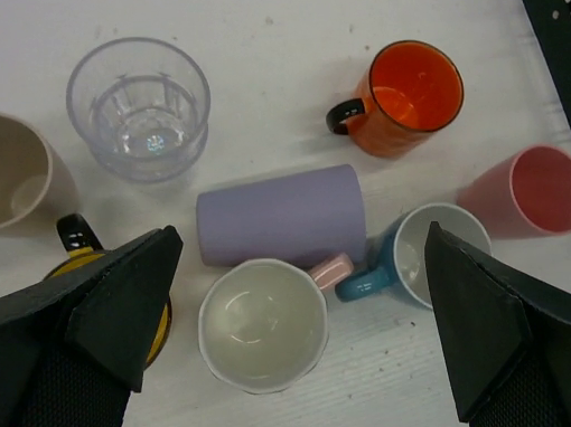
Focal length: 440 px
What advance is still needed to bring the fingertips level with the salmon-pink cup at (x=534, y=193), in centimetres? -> Roughly 18.7 cm
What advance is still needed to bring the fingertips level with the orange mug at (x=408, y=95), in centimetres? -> Roughly 28.5 cm
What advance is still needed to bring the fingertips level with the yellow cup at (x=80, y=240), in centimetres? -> Roughly 8.8 cm
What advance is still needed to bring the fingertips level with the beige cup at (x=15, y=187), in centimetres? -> Roughly 14.9 cm
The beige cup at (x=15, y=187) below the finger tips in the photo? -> No
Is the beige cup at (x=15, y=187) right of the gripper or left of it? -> Left
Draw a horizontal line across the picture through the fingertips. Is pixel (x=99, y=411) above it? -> No
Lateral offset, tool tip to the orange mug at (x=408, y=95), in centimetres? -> Right by 10.1 cm
